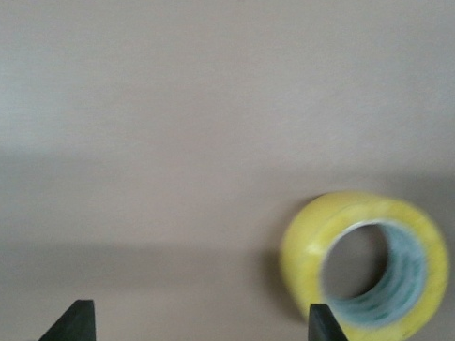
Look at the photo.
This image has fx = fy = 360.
### Give the straight-line distance between the yellowish translucent tape roll at column 384, row 317 and the tool tip.
6.3 inches

